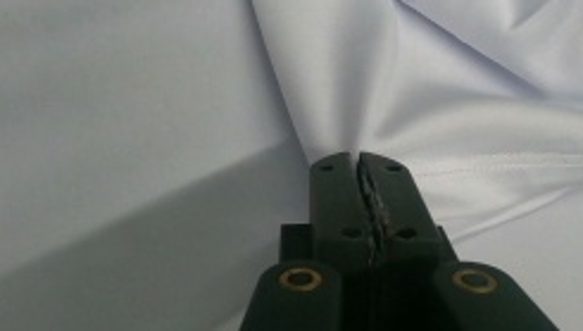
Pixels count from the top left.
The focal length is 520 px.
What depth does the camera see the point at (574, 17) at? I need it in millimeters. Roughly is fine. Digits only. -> 156
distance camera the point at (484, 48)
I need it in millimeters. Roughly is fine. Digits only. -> 149
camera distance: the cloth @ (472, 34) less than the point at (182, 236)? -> no
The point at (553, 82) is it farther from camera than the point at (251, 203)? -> yes
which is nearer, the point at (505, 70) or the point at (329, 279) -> point at (329, 279)
